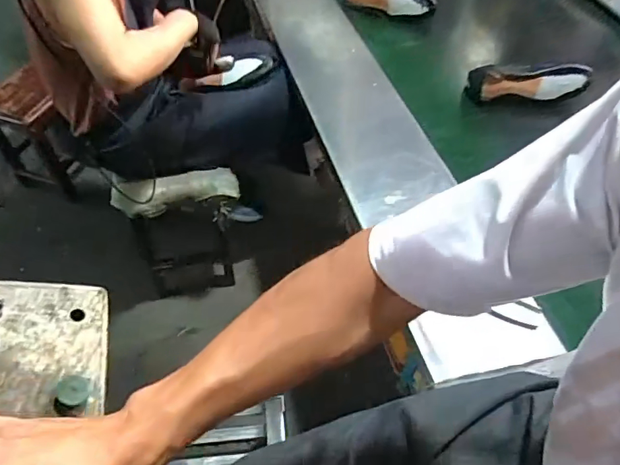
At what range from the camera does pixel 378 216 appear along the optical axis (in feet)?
3.113

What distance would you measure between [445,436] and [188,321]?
116.4 centimetres

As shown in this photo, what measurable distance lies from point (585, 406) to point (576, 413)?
0.013 metres

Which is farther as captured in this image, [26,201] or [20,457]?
[26,201]

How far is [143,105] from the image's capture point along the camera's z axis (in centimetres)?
123.5

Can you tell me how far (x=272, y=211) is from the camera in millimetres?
1593

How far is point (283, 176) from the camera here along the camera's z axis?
5.025ft

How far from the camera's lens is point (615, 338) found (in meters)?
0.301

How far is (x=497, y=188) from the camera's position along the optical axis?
0.315 metres

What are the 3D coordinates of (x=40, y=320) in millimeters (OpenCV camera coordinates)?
(-384, 125, 689)

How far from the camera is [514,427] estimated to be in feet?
1.807

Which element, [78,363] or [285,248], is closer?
[78,363]

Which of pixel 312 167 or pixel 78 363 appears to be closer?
pixel 78 363

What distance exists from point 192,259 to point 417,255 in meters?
1.357

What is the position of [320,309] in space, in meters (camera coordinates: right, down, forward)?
(0.008, 0.060, 0.381)

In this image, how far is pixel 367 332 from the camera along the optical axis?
39.6 centimetres

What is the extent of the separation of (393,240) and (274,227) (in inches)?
50.46

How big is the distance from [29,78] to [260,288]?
1095 millimetres

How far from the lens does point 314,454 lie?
59.4cm

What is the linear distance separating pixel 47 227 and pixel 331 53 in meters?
1.056

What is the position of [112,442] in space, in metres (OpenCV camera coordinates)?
(-0.136, 0.144, 0.334)

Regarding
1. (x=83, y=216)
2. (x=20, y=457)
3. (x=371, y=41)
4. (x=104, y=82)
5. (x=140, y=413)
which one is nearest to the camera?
(x=20, y=457)

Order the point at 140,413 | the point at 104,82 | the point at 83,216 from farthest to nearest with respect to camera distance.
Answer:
the point at 83,216 → the point at 104,82 → the point at 140,413
